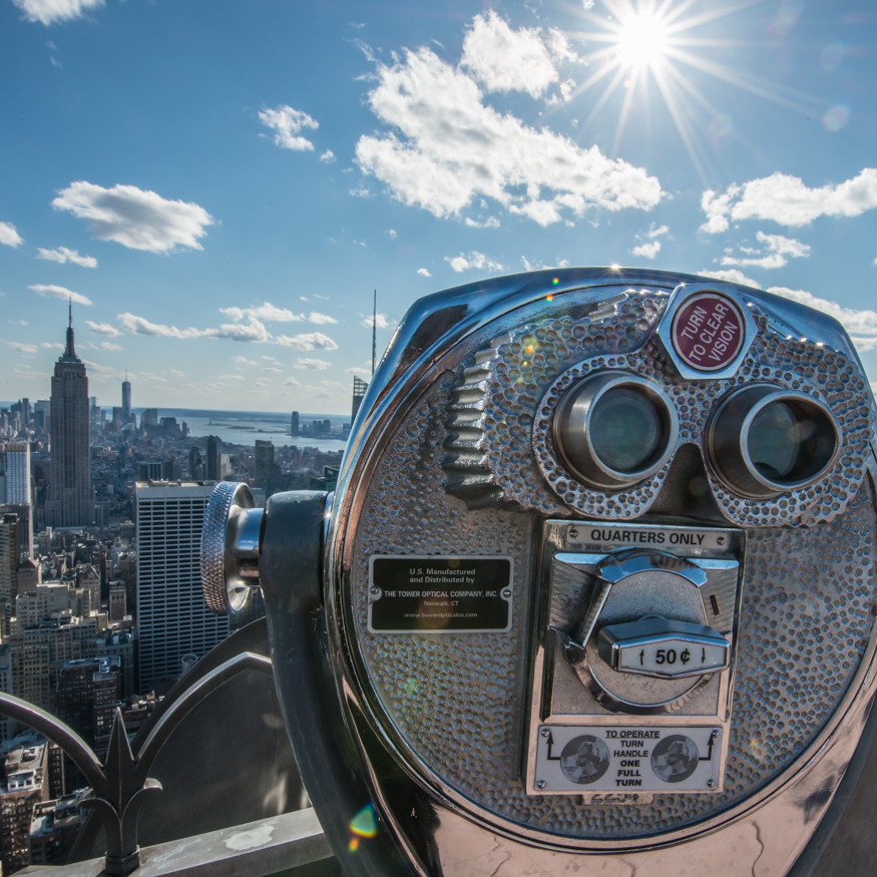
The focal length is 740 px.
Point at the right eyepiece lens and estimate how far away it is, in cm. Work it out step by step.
Position in the image: (772, 440)
Edges: (709, 443), (840, 438)
Apparent size = √((840 − 709)² + (443 − 438)²) = 131 px
Actual size ≈ 5.5 cm
Distance = focal length × actual size ÷ apparent size = 740 × 5.5 ÷ 131 = 31.1 cm
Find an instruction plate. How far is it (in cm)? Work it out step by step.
Position in the image: (627, 758)
Edges: (536, 761), (722, 756)
Apparent size = √((722 − 536)² + (761 − 756)²) = 186 px
Actual size ≈ 8.1 cm
Distance = focal length × actual size ÷ apparent size = 740 × 8.1 ÷ 186 = 32.2 cm
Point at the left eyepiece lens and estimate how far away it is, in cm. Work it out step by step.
Position in the image: (614, 430)
Edges: (555, 442), (676, 418)
Apparent size = √((676 − 555)² + (442 − 418)²) = 123 px
Actual size ≈ 5.0 cm
Distance = focal length × actual size ÷ apparent size = 740 × 5.0 ÷ 123 = 30.1 cm
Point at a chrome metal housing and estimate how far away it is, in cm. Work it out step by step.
Position in the image: (452, 523)
Edges: (529, 274), (611, 865)
Apparent size = √((611 − 529)² + (865 − 274)²) = 597 px
Actual size ≈ 25.9 cm
Distance = focal length × actual size ÷ apparent size = 740 × 25.9 ÷ 597 = 32.1 cm
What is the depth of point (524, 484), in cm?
29.9
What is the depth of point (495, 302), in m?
0.338
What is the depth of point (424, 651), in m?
0.320
